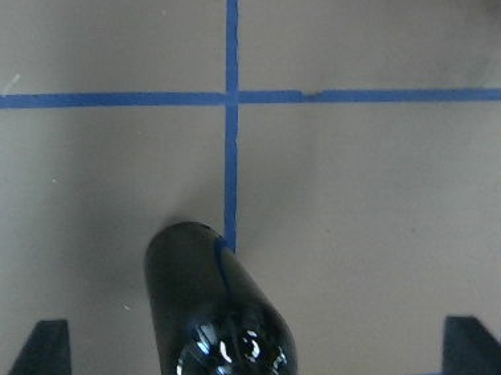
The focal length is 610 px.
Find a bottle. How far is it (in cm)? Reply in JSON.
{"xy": [225, 347], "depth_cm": 29.3}
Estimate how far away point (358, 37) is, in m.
0.469
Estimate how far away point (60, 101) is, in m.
0.435
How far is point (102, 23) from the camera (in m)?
0.434
